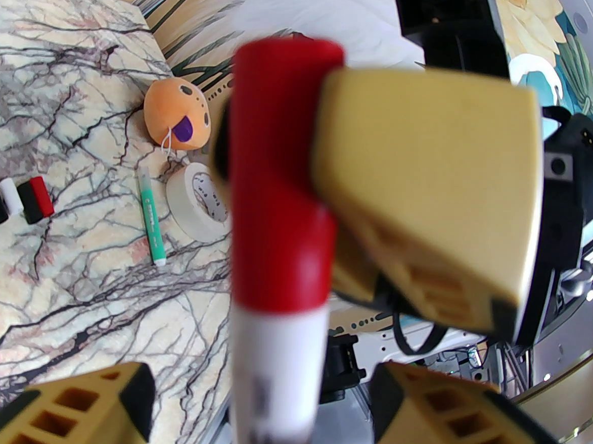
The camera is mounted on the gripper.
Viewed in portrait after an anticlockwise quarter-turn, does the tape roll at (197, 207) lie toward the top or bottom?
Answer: bottom
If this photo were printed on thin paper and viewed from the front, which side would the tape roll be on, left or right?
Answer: left
